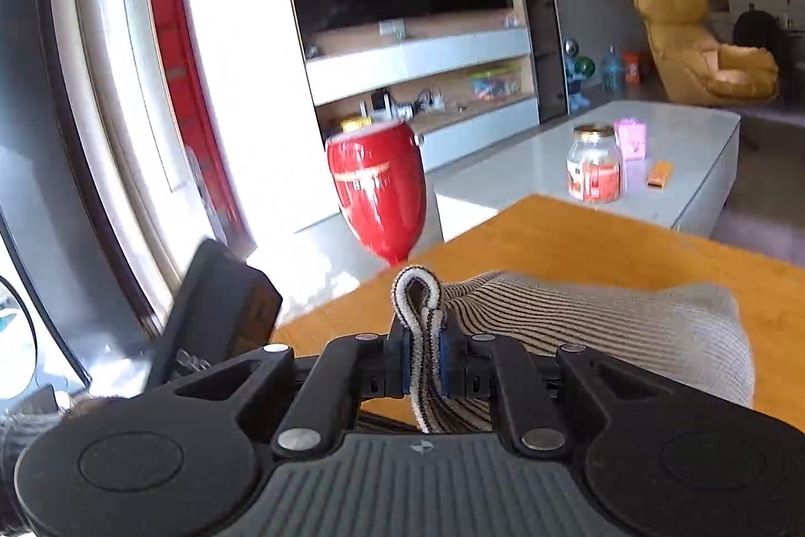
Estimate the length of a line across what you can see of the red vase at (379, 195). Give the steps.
Actual size ~ 24.3 cm
Opposite edges: (341, 207), (424, 183)
Size in the image = sqrt((424 - 341)**2 + (207 - 183)**2) = 86 px
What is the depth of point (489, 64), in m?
2.77
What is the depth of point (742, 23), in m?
2.42
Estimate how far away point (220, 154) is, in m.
1.90
